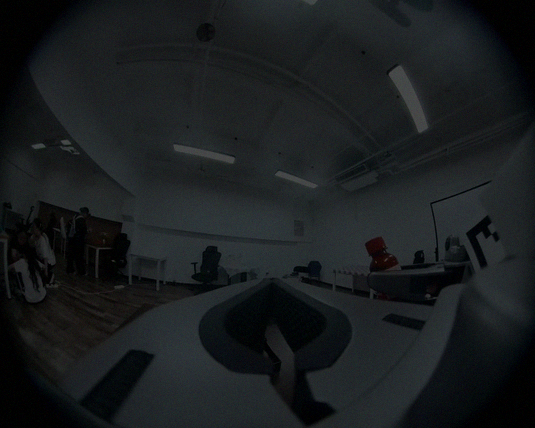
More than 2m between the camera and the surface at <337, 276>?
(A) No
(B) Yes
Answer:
B
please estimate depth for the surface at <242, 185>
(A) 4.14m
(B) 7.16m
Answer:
A
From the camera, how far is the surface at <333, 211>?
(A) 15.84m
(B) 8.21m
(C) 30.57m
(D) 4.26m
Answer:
D
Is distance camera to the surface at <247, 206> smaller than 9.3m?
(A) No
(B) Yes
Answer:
B
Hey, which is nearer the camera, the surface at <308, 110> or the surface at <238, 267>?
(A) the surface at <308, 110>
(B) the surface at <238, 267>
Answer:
A
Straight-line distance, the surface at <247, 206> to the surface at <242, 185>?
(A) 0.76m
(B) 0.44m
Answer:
A
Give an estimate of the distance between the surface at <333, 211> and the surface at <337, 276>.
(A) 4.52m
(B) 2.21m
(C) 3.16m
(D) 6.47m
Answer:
B
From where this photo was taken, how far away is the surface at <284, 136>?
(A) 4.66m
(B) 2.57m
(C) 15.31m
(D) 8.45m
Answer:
B
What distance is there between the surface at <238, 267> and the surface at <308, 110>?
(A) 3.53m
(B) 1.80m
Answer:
A
